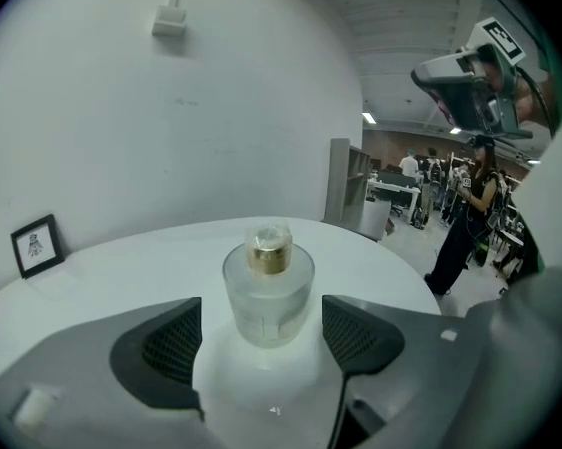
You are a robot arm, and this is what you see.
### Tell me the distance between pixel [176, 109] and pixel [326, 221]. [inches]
approximately 43.5 inches

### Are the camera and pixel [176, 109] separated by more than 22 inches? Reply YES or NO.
NO

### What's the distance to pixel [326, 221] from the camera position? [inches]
approximately 45.4 inches

